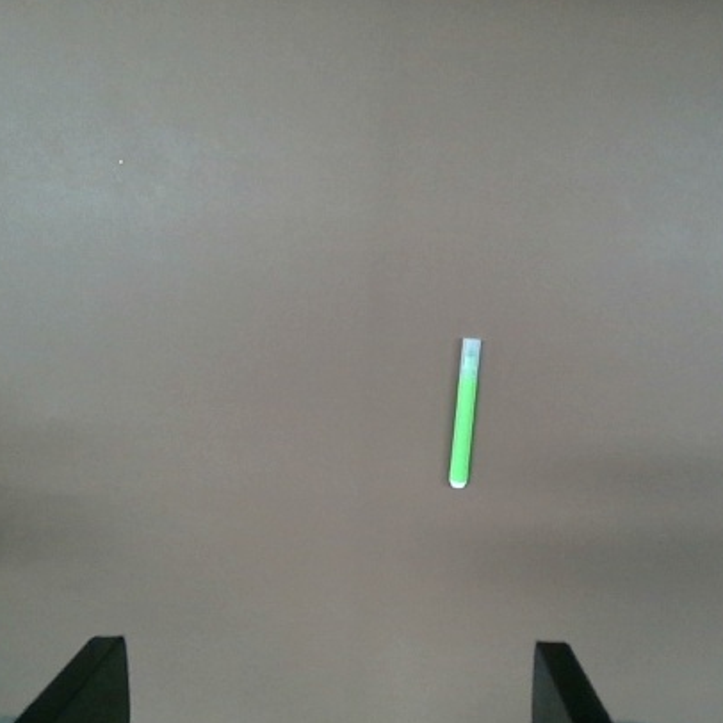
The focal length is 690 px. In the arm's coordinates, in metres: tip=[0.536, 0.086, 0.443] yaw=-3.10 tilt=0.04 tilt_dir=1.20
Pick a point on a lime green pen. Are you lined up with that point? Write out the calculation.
Lime green pen: at (472, 348)
Where the gripper would land: (374, 396)
Gap right in the picture ≈ 0.084 m
Gap up in the picture ≈ 0.042 m
Picture right, in the arm's axes = (cos(yaw), sin(yaw)) = (cos(-3.10), sin(-3.10)) = (-0.999, -0.042)
Picture up, in the arm's axes = (-sin(yaw), cos(yaw)) = (0.042, -0.999)
Move = gap right × picture right + gap up × picture up = 0.084 × (-0.999, -0.042) + 0.042 × (0.042, -0.999) = (-0.082, -0.045) m
Target = tip + move = (0.536, 0.086) + (-0.082, -0.045) = (0.454, 0.041) m
Distance to move = √((-0.082)² + (-0.045)²) = 0.094 m
Lined up (within 0.02 m)? 0.094 ≥ 0.02, so no
